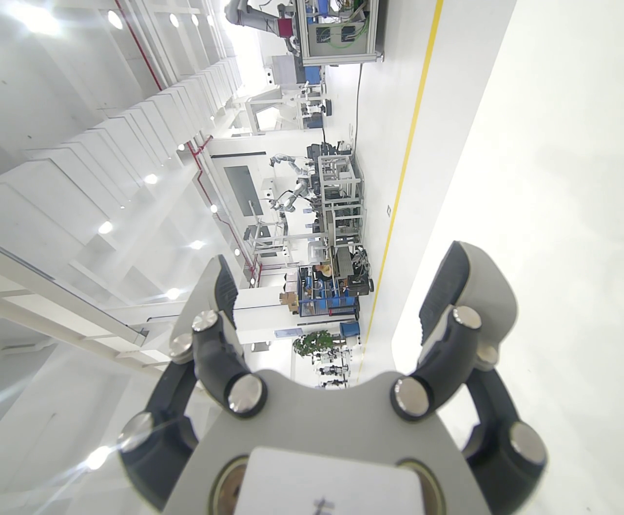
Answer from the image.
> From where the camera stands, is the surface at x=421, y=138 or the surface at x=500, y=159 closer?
surface at x=500, y=159
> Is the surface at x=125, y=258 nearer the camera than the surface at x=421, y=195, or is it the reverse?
surface at x=421, y=195
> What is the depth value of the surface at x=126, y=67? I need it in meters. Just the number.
4.26
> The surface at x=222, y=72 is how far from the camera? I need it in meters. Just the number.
5.78
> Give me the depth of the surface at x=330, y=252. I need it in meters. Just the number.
4.74
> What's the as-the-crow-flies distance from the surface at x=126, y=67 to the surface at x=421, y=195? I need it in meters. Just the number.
6.13
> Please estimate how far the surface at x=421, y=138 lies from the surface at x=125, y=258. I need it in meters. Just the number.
5.38
